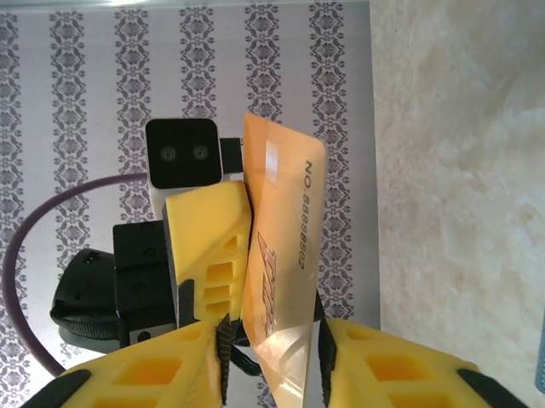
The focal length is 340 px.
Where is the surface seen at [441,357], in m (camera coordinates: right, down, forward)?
(0.034, 0.030, 0.067)

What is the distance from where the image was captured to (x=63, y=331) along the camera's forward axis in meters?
0.236

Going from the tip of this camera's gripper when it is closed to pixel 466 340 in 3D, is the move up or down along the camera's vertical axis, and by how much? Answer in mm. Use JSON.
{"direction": "down", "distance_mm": 97}

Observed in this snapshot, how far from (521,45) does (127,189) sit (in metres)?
0.660

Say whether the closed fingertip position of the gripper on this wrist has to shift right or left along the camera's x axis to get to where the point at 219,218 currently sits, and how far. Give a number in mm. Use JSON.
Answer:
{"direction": "left", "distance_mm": 18}

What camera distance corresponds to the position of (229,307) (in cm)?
13.7

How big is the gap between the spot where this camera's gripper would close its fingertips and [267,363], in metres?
0.025

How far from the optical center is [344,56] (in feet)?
2.249

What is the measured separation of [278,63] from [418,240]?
46.0 cm

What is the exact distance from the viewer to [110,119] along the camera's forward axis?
68.8 cm

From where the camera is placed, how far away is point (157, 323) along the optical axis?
0.166 m

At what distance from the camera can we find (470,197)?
31.5 cm

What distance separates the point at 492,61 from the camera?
275mm

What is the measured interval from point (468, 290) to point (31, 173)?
31.46 inches

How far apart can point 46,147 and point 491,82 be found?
2.536 ft

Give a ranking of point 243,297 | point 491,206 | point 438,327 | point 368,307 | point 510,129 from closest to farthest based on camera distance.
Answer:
point 243,297 < point 510,129 < point 491,206 < point 438,327 < point 368,307

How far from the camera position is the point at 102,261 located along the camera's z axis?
0.232 meters

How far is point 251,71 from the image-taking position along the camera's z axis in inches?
27.08

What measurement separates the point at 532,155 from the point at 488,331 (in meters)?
0.157

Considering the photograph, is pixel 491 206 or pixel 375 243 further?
pixel 375 243

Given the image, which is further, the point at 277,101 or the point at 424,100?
the point at 277,101

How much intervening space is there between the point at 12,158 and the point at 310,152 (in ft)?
2.741

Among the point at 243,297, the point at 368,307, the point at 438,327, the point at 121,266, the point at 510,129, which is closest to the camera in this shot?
the point at 243,297

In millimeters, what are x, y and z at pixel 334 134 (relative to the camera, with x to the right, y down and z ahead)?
(126, -149, 684)

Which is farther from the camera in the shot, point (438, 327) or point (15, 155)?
point (15, 155)

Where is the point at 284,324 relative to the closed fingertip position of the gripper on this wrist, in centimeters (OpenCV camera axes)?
(0.3, -0.2, 0.1)

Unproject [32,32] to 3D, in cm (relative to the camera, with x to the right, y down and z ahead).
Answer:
(-49.9, -36.5, 69.0)
